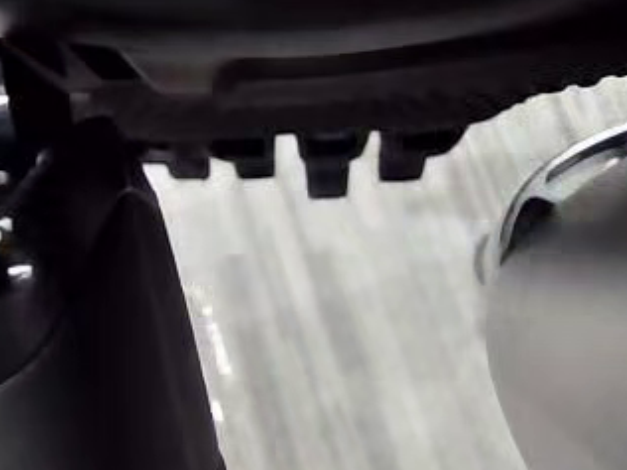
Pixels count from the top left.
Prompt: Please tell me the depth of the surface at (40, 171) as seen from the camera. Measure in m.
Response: 0.053 m.

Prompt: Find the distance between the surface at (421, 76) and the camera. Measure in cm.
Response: 6.5 cm.

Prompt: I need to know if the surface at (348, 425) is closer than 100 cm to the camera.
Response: Yes.

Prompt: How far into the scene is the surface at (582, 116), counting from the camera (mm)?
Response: 607 mm.

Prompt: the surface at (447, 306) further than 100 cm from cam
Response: No.

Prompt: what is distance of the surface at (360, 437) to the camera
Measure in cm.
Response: 65.1 cm.

